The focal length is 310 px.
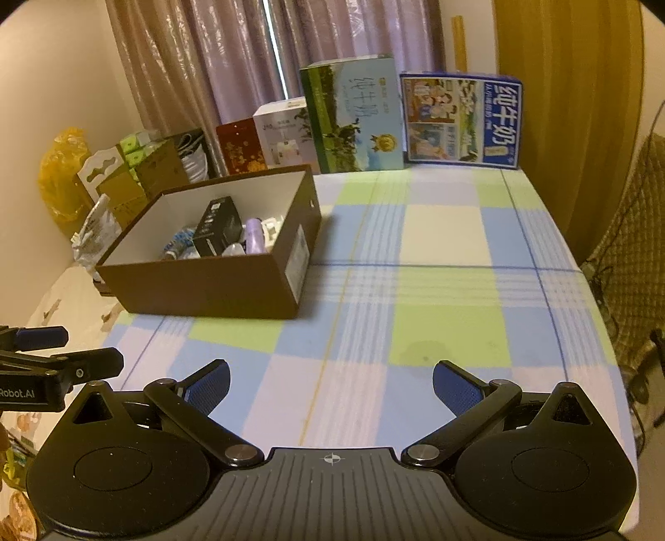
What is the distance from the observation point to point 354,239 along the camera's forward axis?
530 millimetres

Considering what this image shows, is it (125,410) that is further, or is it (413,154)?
(413,154)

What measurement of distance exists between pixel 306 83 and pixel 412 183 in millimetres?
321

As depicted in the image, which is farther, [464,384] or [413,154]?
[413,154]

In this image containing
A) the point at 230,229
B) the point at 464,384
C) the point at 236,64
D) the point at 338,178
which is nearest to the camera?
the point at 464,384

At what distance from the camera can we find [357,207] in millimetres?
602

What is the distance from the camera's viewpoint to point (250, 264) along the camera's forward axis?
1.171ft

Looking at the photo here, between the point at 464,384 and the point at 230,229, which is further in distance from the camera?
the point at 230,229

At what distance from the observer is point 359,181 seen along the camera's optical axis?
68.2 centimetres

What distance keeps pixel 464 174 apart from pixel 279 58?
1203 millimetres

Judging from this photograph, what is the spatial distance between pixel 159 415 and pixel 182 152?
169.1 cm

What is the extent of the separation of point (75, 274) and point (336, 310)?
1575 mm

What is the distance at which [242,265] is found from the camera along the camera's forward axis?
361mm

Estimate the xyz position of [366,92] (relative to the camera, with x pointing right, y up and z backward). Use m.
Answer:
(0.073, 0.414, -0.563)

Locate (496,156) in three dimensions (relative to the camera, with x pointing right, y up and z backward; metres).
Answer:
(0.391, 0.314, -0.619)

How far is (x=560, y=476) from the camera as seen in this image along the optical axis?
0.040 m

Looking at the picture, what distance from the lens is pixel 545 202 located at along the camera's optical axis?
762 mm

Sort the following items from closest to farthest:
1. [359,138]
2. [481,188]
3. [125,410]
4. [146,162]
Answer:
[125,410] < [481,188] < [359,138] < [146,162]

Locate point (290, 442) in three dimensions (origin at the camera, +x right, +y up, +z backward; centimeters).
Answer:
(-4.4, -16.4, -29.9)

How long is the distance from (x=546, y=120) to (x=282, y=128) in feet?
2.273

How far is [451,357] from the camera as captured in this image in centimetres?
34.1

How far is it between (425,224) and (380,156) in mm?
250

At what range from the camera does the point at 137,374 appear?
1.276 feet
